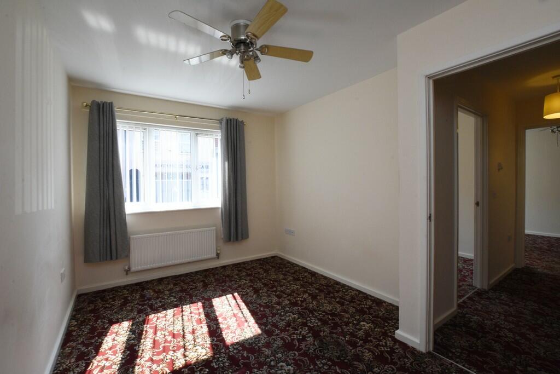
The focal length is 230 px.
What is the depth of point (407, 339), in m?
1.794
